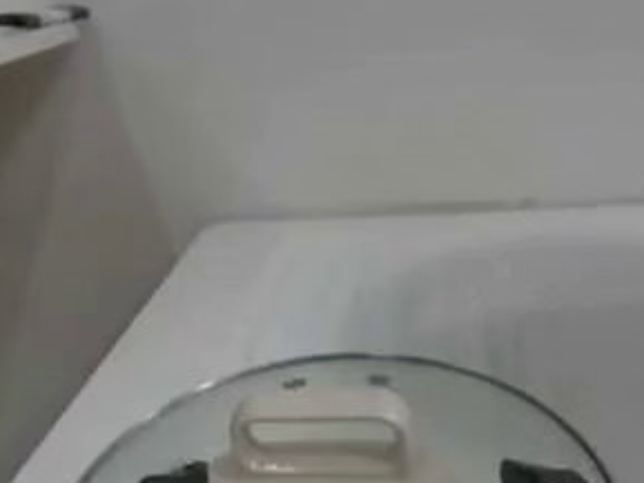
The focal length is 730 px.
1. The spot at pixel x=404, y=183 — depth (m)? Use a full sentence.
The spot at pixel x=404, y=183 appears at a camera distance of 0.73 metres.
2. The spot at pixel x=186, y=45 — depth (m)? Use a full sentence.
The spot at pixel x=186, y=45 appears at a camera distance of 0.71 metres.
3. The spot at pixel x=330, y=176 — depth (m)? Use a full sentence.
The spot at pixel x=330, y=176 appears at a camera distance of 0.74 metres.
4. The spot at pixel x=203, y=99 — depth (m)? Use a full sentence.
The spot at pixel x=203, y=99 appears at a camera distance of 0.73 metres.
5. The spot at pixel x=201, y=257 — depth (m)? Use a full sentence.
The spot at pixel x=201, y=257 appears at a camera distance of 0.69 metres.
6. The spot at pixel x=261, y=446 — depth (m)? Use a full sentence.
The spot at pixel x=261, y=446 appears at a camera distance of 0.36 metres.
